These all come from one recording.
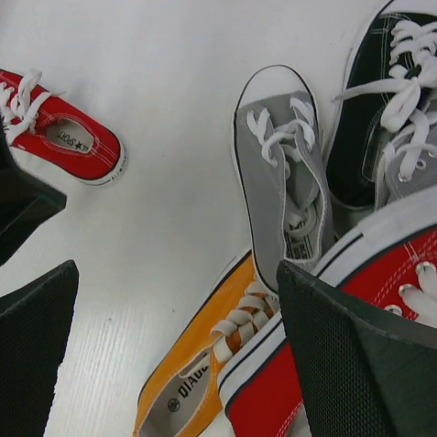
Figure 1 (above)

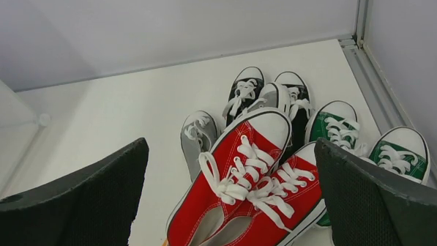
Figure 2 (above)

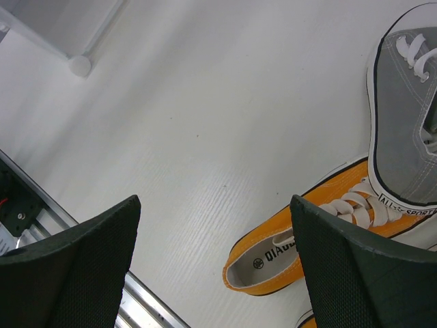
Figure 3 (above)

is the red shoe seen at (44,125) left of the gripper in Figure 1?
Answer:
yep
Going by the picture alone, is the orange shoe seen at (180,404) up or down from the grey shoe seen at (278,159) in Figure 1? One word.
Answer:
down
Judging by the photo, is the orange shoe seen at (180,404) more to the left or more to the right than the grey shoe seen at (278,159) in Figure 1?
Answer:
left
